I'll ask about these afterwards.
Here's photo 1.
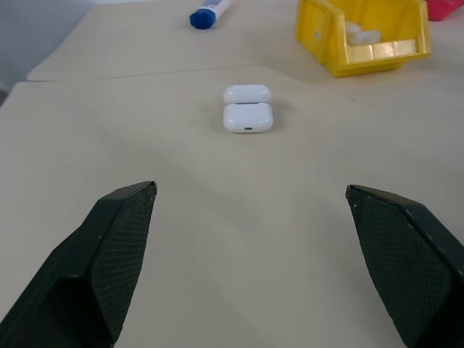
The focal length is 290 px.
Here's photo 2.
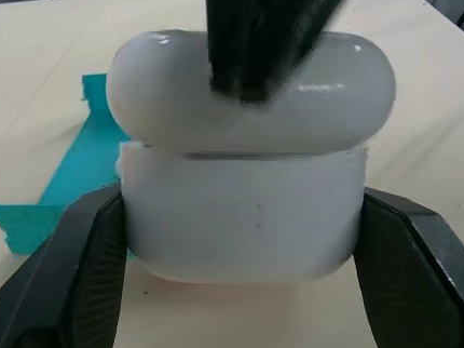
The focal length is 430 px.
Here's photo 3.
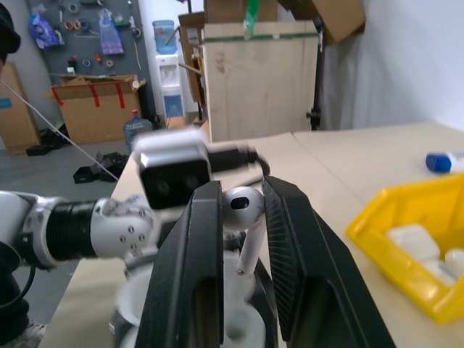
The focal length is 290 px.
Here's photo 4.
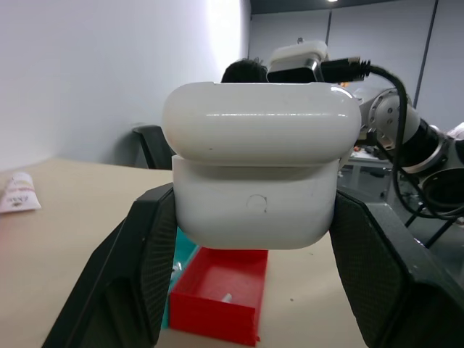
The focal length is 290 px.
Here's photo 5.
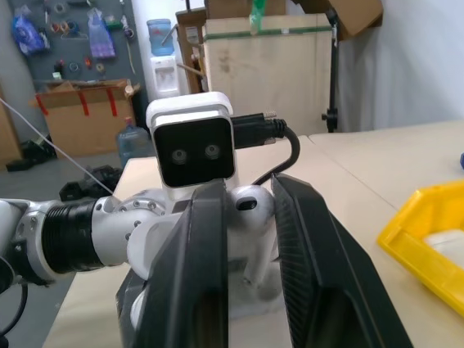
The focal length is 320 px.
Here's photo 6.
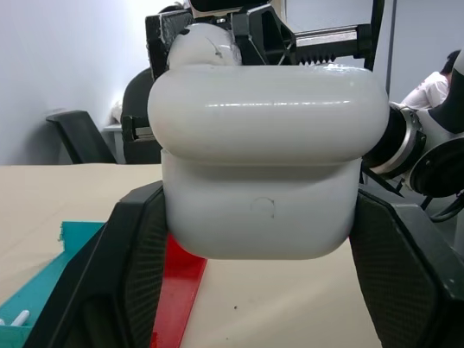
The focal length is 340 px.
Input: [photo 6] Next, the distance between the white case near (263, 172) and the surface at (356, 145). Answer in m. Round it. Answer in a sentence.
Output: Taking depth into account, the white case near (263, 172) and the surface at (356, 145) are 0.02 metres apart.
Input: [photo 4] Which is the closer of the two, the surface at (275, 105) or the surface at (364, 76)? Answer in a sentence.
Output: In the comparison between the surface at (275, 105) and the surface at (364, 76), the closer to the camera is the surface at (275, 105).
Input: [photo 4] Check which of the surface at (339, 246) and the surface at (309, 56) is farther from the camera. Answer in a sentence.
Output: Comparing the surface at (309, 56) and the surface at (339, 246), the more distant object is the surface at (309, 56).
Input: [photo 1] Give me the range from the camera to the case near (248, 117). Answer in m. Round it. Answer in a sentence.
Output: From where the picture was taken, the case near (248, 117) is about 0.29 metres away.
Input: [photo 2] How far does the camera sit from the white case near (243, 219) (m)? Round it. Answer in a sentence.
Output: The camera sees the white case near (243, 219) at a depth of 0.08 metres.
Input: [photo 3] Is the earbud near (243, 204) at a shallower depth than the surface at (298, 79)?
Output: yes
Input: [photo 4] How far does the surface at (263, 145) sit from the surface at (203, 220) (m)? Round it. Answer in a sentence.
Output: The distance from the surface at (203, 220) to the surface at (263, 145) is 0.03 metres.
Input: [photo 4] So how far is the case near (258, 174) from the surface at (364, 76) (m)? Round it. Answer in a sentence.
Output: The estimated distance from the surface at (364, 76) to the case near (258, 174) is 0.18 metres.
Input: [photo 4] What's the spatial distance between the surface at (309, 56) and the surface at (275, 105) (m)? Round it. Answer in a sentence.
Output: The direct distance between the surface at (309, 56) and the surface at (275, 105) works out to 0.16 metres.
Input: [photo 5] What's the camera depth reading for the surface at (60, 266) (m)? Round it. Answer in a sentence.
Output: The distance between the lens and the surface at (60, 266) is 0.25 metres.
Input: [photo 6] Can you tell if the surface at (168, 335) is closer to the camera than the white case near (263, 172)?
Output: no
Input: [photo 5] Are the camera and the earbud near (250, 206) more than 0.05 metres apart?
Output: yes
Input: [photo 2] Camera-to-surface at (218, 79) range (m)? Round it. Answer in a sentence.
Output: The distance from the camera to the surface at (218, 79) is 0.07 metres.
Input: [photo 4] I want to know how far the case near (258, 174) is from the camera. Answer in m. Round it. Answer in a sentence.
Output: The z-distance from the camera to the case near (258, 174) is 0.08 metres.
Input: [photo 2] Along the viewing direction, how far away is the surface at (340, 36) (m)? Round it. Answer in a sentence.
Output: The camera is separated from the surface at (340, 36) by 0.08 metres.
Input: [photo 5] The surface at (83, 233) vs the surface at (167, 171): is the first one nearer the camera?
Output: no
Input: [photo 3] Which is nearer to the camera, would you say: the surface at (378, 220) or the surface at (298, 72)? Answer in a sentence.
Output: From the camera's viewpoint, the closer of the surface at (378, 220) and the surface at (298, 72) is the surface at (378, 220).
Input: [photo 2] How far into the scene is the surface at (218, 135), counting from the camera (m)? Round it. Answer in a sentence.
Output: The camera sees the surface at (218, 135) at a depth of 0.08 metres.
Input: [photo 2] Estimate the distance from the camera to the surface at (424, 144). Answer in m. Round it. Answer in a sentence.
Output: The camera depth at the surface at (424, 144) is 0.28 metres.
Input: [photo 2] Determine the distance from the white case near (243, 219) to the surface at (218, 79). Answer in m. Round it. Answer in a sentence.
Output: Between the white case near (243, 219) and the surface at (218, 79), the distance is 0.03 metres.
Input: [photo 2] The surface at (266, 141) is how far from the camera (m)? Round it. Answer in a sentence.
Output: The estimated depth of the surface at (266, 141) from the camera is 0.08 metres.
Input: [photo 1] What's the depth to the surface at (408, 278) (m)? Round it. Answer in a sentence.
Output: The surface at (408, 278) lies at roughly 0.07 metres from the camera.
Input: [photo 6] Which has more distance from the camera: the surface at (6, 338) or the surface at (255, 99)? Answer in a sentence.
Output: Looking at the surface at (255, 99) and the surface at (6, 338), the one further back is the surface at (6, 338).
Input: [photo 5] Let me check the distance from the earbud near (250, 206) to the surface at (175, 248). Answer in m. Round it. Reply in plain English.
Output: Straight-line distance, the earbud near (250, 206) to the surface at (175, 248): 0.04 metres.
